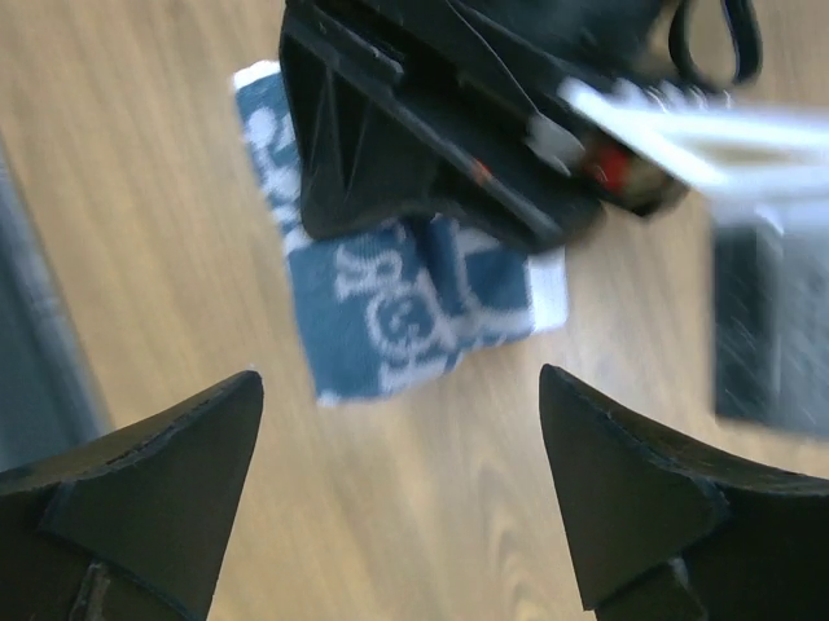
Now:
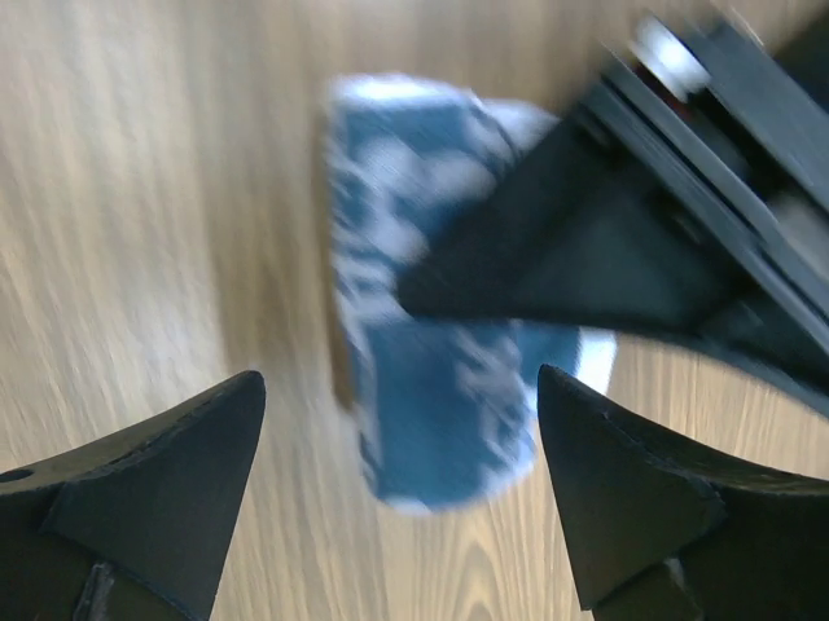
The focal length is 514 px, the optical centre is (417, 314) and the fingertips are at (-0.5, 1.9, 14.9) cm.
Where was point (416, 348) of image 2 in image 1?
[320, 262]
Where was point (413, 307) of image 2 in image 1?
[313, 232]
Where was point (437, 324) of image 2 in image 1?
[330, 239]
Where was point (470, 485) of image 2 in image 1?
[370, 382]
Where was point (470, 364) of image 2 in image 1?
[352, 274]
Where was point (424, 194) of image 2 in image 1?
[285, 140]
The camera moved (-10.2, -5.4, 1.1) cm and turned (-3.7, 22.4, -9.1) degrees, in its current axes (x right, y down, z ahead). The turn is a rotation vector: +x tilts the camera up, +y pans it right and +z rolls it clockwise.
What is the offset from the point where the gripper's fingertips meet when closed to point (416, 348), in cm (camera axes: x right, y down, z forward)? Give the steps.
Same point in image 1: (320, 262)
Lens distortion: small
With the camera's turn undone = (320, 262) rotated by (3.7, -22.4, 9.1) degrees = (96, 181)
Shift in x = 96 − 416 = -320 px
Pixels from centre = 96 − 417 = -321 px
Depth = (focal length × move right − pixels from centre × move ahead) / shift = (514 × (-10.2) − (-321) × 1.1) / (-320) = (-5242.8 − (-353.1)) / (-320) = -4889.7 / (-320) = 15.3 cm
Right of the camera = (x − centre x) × depth / focal length = (416 − 417) × 15.3 / 514 = 0.0 cm
Down from the camera = (y − centre y) × depth / focal length = (348 − 314) × 15.3 / 514 = 1.0 cm
From the fingertips = (right, down, depth) − fingertips = (0.0, 1.0, 15.3) − (-0.5, 1.9, 14.9) = (0.5, -0.9, 0.4) cm
Between the fingers? maybe
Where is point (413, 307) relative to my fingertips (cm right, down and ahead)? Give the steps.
Same point in image 1: (313, 232)
Lens distortion: small
With the camera's turn undone = (313, 232) rotated by (3.7, -22.4, 9.1) degrees = (91, 143)
Shift in x = 91 − 413 = -322 px
Pixels from centre = 91 − 417 = -326 px
Depth = (focal length × move right − pixels from centre × move ahead) / shift = (514 × (-10.2) − (-326) × 1.1) / (-322) = (-5242.8 − (-358.6)) / (-322) = -4884.2 / (-322) = 15.2 cm
Right of the camera = (x − centre x) × depth / focal length = (413 − 417) × 15.2 / 514 = -0.1 cm
Down from the camera = (y − centre y) × depth / focal length = (307 − 314) × 15.2 / 514 = -0.2 cm
From the fingertips = (right, down, depth) − fingertips = (-0.1, -0.2, 15.2) − (-0.5, 1.9, 14.9) = (0.4, -2.1, 0.3) cm
Between the fingers? no
